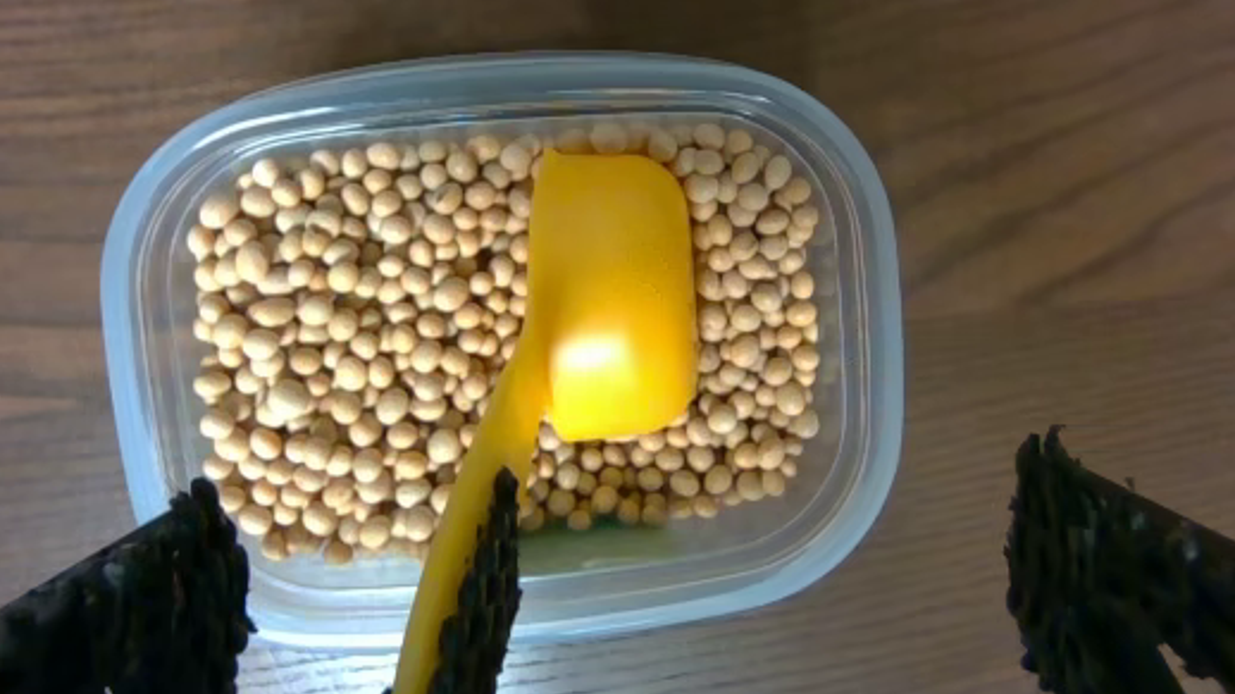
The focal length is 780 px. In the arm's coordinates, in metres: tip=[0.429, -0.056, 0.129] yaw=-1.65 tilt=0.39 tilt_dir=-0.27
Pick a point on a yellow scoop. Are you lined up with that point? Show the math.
Yellow scoop: pixel (602, 363)
Where the gripper would land: (581, 424)
Gap right in the picture ≈ 0.004 m
Gap up in the picture ≈ 0.013 m
Picture right, in the arm's axes = (cos(yaw), sin(yaw)) = (cos(-1.65), sin(-1.65)) = (-0.079, -0.997)
Picture up, in the arm's axes = (-sin(yaw), cos(yaw)) = (0.997, -0.079)
Move = gap right × picture right + gap up × picture up = 0.004 × (-0.079, -0.997) + 0.013 × (0.997, -0.079) = (0.013, -0.005) m
Goal = tip + move = (0.429, -0.056) + (0.013, -0.005) = (0.442, -0.061) m
Length of the move = √(0.013² + (-0.005)²) = 0.014 m
Lined up (within 0.02 m)? 0.014 < 0.02, so yes
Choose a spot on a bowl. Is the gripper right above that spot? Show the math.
Bowl: pixel (613, 580)
Where the gripper would land: (581, 424)
Gap right in the picture ≈ 0.008 m
Gap up in the picture ≈ -0.037 m
Picture right, in the arm's axes = (cos(yaw), sin(yaw)) = (cos(-1.65), sin(-1.65)) = (-0.079, -0.997)
Picture up, in the arm's axes = (-sin(yaw), cos(yaw)) = (0.997, -0.079)
Move = gap right × picture right + gap up × picture up = 0.008 × (-0.079, -0.997) + (-0.037) × (0.997, -0.079) = (-0.038, -0.005) m
Goal = tip + move = (0.429, -0.056) + (-0.038, -0.005) = (0.391, -0.061) m
Length of the move = √((-0.038)² + (-0.005)²) = 0.038 m
Lined up (within 0.02 m)? 0.038 ≥ 0.02, so no
